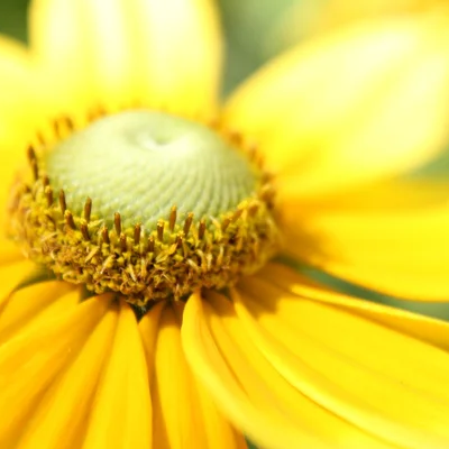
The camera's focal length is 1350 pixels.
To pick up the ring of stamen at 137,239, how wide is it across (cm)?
1.9 centimeters.
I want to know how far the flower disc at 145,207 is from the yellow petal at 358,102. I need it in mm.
35 millimeters.
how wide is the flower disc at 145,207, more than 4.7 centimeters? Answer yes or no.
No.
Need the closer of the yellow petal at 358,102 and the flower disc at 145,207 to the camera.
The flower disc.
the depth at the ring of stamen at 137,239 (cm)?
9.6 centimeters.
